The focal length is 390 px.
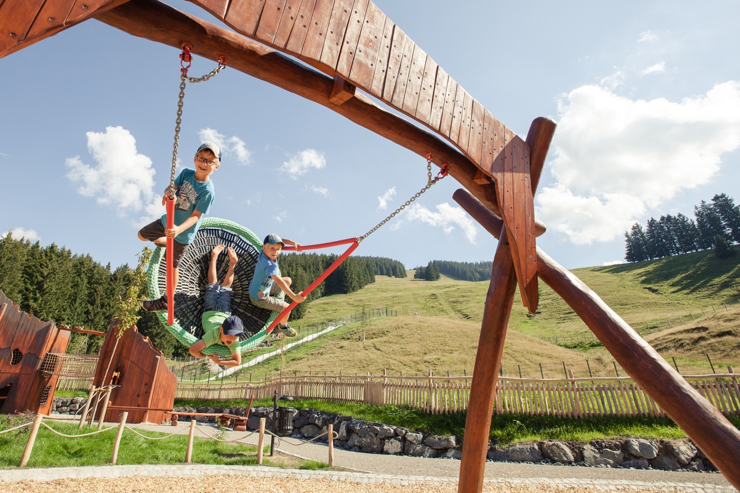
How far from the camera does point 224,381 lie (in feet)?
93.7

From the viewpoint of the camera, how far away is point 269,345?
39.3 meters

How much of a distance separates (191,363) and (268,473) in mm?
33132

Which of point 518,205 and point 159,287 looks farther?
point 159,287

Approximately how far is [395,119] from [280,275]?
1755 millimetres

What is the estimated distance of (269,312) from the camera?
12.1 ft

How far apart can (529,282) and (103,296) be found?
46008 millimetres

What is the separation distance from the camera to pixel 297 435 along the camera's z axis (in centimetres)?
1627

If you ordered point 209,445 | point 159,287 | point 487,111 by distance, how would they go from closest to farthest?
point 487,111 < point 159,287 < point 209,445

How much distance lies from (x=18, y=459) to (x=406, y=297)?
61739 millimetres

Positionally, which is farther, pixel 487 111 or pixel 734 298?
pixel 734 298

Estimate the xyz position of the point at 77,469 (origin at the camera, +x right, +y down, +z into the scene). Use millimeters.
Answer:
(-5180, 3950, 6941)

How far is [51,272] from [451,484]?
4074 centimetres

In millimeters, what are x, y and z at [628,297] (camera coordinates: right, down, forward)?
(31450, 6245, 47750)

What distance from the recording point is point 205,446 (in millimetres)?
10203

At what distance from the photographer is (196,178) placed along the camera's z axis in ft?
9.07

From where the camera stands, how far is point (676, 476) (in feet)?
27.1

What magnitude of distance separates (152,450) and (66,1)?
9.92 meters

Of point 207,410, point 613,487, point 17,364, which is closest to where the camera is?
point 613,487

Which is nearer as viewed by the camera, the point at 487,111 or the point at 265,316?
the point at 487,111

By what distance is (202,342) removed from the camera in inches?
121

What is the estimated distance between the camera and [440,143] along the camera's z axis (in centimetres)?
276

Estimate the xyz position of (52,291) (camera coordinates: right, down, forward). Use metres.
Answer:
(-28.14, 3.98, 34.75)
